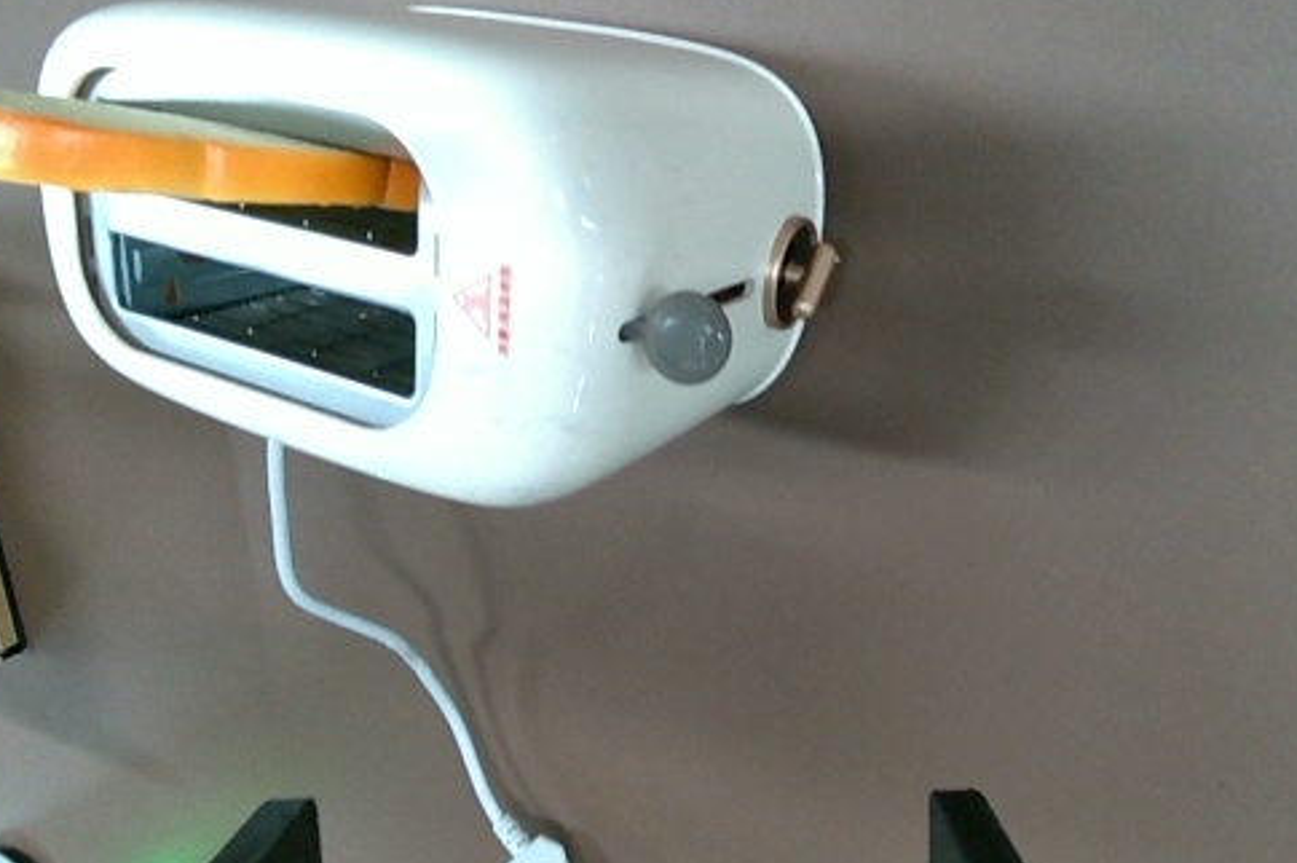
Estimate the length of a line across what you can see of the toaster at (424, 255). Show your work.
Physical size: about 26.4 cm
Edge pixels: (48, 248), (833, 264)
Apparent size = sqrt((833 - 48)^2 + (264 - 248)^2) = 785 px
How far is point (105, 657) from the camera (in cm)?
71.4
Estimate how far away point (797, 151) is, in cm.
35.5
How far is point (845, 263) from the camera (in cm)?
39.4
